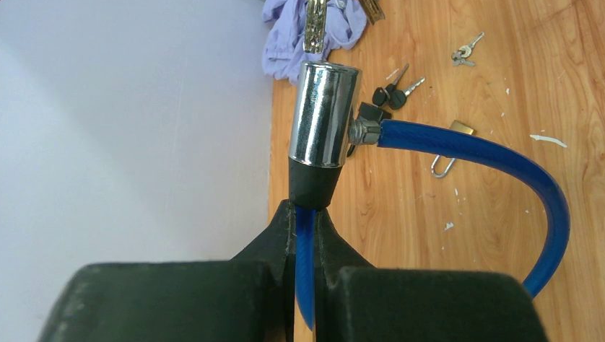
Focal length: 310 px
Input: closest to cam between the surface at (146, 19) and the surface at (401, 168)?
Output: The surface at (401, 168).
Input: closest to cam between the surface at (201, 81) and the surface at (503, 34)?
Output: The surface at (503, 34).
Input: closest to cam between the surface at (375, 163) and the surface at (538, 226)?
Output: The surface at (538, 226).
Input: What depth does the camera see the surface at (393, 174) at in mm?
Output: 458 millimetres.
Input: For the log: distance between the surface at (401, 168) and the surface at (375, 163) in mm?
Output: 53 millimetres.
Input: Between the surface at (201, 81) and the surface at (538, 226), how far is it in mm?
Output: 705 millimetres.
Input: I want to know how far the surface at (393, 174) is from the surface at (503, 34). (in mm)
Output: 217 millimetres.
